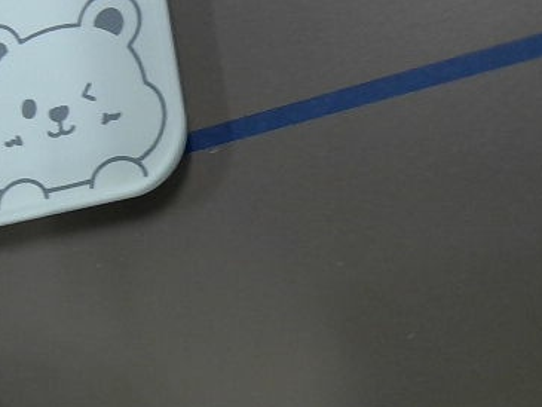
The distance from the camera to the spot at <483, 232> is 0.292 m.
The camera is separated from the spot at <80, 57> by 0.347 m.
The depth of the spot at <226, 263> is 0.318 m.
